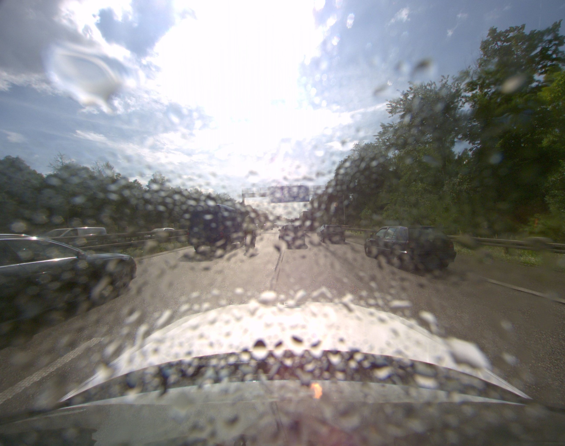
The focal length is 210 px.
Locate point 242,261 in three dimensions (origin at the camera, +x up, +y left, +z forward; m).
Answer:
(-1.57, 1.79, 8.57)

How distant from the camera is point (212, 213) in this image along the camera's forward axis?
11105 millimetres

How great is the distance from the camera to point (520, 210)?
12383 mm

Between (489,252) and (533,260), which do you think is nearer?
(533,260)

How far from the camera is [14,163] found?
1824 inches

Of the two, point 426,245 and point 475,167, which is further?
point 475,167

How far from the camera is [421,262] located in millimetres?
6509

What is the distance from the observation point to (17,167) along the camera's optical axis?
46773 millimetres

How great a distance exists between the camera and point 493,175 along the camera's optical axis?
592 inches

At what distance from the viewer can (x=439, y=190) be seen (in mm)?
22136

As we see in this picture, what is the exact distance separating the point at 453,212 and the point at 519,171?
4.42 m

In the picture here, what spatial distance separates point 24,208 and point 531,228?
3153 inches

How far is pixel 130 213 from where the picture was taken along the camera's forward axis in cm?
7605

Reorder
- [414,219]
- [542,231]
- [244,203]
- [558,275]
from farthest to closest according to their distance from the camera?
[244,203] → [414,219] → [542,231] → [558,275]

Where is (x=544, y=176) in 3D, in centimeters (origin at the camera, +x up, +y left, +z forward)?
(252, -1447, 1186)

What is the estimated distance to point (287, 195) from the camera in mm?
41614

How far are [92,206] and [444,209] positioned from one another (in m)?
86.3

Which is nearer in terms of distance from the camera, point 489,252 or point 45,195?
point 489,252

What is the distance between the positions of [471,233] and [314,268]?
12.5 meters

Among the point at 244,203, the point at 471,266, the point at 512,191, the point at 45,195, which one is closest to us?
the point at 471,266

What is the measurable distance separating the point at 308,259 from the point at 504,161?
14470 millimetres

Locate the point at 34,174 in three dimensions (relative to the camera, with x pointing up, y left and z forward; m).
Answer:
(12.71, 67.96, 57.15)

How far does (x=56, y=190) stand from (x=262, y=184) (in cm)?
4297
